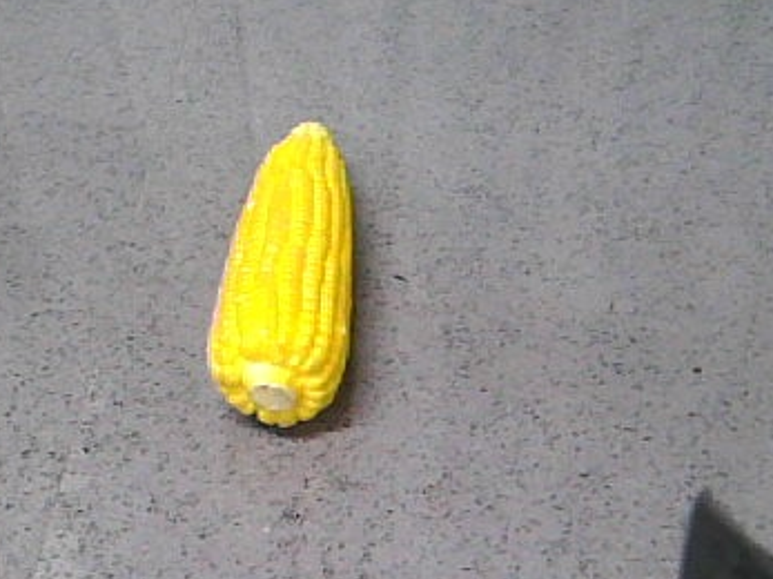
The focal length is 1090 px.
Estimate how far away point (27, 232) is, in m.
0.511
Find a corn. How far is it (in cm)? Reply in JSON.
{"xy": [279, 330], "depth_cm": 38.8}
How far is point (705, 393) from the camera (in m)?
0.420
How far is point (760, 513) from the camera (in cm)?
37.7
